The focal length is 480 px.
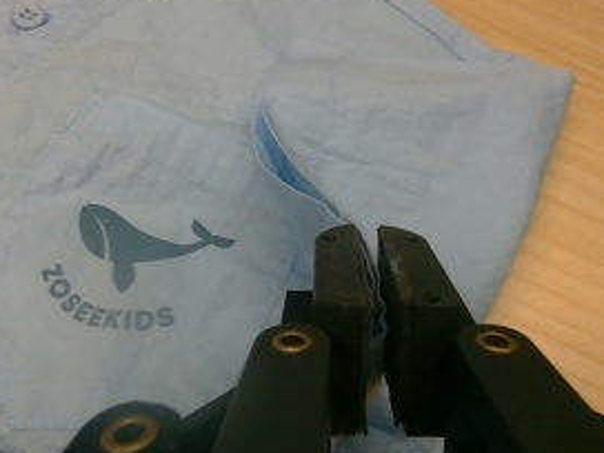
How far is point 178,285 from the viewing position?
0.129m

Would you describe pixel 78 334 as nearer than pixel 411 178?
Yes

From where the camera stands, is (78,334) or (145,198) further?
(145,198)

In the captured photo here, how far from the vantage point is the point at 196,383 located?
0.368 ft

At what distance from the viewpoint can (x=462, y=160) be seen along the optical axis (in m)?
0.163

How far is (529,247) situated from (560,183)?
0.106ft

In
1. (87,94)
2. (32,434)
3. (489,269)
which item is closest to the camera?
(32,434)

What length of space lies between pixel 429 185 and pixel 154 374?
0.102 meters

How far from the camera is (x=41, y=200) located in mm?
143

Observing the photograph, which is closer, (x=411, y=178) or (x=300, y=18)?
(x=411, y=178)

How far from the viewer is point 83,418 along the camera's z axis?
0.101 meters

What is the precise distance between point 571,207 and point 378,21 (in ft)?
0.349

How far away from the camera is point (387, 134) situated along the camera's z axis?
16.6 centimetres

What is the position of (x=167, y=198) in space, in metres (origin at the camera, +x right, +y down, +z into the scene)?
(-0.041, -0.008, 0.149)

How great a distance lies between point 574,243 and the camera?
162 millimetres

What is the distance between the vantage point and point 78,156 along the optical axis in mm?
154

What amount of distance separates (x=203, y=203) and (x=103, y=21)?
0.095 m

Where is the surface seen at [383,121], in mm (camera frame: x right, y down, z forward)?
(28, -37, 168)

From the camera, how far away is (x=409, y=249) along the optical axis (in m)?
0.096

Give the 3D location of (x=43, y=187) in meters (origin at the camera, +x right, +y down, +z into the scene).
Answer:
(-0.076, -0.011, 0.146)

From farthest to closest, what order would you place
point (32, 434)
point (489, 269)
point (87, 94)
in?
point (87, 94)
point (489, 269)
point (32, 434)

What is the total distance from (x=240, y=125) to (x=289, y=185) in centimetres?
3.3

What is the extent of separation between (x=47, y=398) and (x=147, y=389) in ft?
0.065
